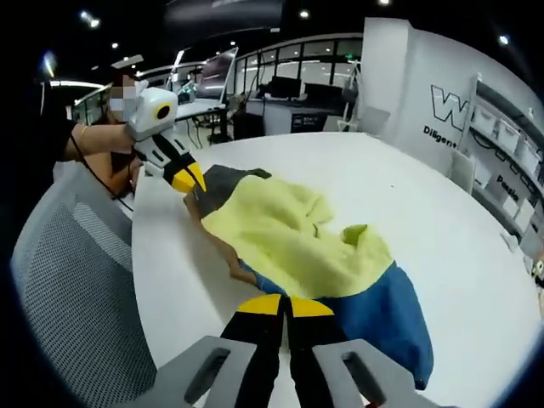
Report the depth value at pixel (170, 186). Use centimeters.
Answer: About 34.5 cm.
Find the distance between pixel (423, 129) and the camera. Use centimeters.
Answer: Around 167.0 cm.
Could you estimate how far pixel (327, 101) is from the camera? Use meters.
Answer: Somewhere near 2.706 m.
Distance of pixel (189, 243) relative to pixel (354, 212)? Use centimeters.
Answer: About 28.7 cm apart.
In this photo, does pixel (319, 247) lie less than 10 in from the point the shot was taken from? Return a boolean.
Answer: true
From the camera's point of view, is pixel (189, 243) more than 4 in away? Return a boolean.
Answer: true
